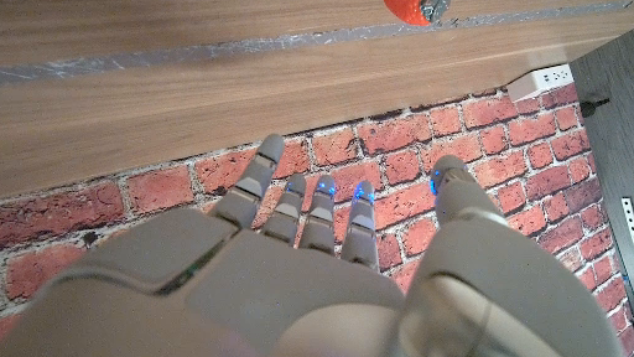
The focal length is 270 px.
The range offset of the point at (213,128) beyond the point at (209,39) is 0.162 m.
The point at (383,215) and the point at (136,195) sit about 0.415 m from each other.
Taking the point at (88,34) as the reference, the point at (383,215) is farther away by 0.350 m.
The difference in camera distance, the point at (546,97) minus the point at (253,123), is 0.314 m.
